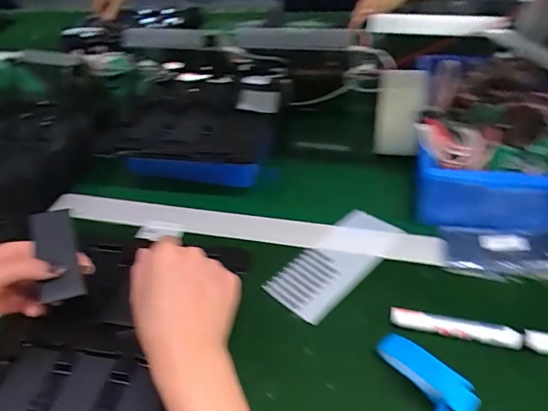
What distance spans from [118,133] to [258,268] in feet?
0.91

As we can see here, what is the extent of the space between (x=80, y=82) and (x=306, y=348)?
590mm

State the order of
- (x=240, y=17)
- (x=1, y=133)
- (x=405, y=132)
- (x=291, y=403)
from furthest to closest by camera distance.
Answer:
1. (x=240, y=17)
2. (x=1, y=133)
3. (x=405, y=132)
4. (x=291, y=403)

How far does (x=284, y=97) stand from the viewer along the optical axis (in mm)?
714

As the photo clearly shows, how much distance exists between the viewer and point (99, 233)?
521 mm

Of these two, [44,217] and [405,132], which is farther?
[405,132]

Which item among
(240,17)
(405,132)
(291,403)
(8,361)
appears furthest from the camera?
(240,17)

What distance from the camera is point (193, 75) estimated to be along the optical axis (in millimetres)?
733

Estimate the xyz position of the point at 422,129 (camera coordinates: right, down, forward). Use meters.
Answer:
(0.170, -0.087, 0.487)

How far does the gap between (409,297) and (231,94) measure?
0.46 metres

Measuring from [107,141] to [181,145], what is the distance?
0.365 feet

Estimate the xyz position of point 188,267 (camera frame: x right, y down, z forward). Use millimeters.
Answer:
(-70, 51, 350)

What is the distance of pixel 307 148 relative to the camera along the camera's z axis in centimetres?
86.4

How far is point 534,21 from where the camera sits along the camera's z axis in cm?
67.7

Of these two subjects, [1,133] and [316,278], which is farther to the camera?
[1,133]

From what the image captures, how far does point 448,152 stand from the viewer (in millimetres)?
479

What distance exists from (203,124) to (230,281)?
265 millimetres

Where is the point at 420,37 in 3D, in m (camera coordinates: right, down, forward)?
(0.228, -0.261, 0.665)

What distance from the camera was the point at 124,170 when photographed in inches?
21.88

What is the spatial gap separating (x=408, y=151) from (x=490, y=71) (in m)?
0.16

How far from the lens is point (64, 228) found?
423mm

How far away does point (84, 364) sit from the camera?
1.286 ft

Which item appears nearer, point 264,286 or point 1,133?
point 264,286
